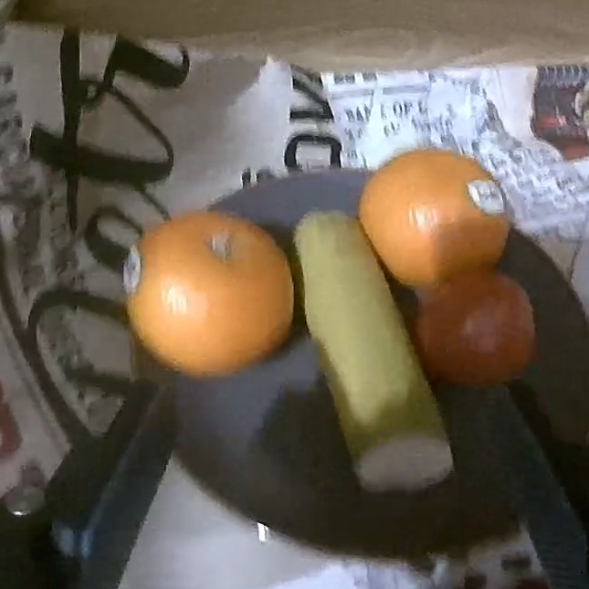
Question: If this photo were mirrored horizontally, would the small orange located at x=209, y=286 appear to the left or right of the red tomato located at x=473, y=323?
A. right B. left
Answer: A

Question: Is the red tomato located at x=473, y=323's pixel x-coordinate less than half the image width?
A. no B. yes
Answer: A

